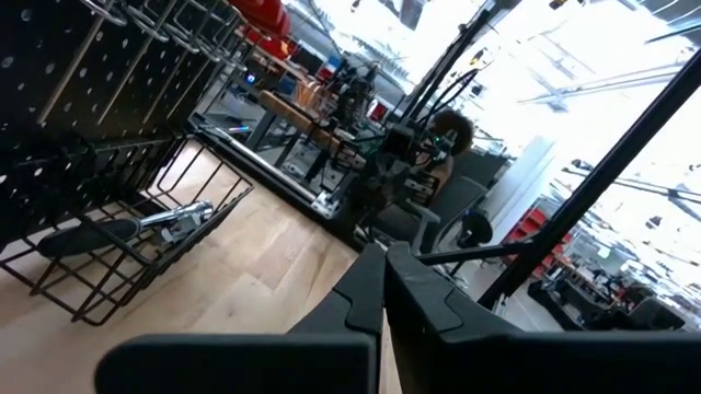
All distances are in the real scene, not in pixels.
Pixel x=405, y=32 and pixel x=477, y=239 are 10 ft apart.
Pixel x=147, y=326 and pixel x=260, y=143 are 7 ft apart.
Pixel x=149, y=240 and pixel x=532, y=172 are 17 ft apart.
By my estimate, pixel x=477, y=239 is 12 ft from the camera.
